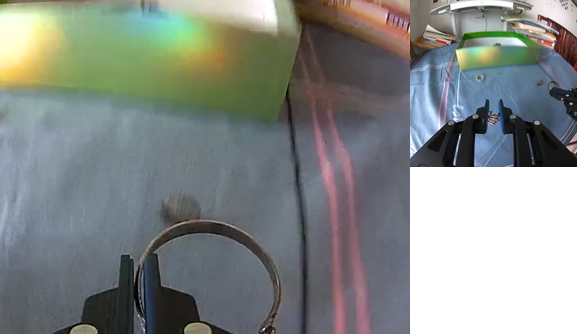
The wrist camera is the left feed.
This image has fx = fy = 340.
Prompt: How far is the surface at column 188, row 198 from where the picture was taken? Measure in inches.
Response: Looks like 7.6 inches.

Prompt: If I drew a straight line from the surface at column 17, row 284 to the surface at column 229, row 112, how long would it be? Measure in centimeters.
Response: It comes to 17.5 centimeters.

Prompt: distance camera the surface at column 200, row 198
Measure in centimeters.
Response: Maybe 19.4 centimeters.

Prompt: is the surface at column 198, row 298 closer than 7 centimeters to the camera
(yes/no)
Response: No.

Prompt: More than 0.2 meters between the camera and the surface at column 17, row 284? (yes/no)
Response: No.

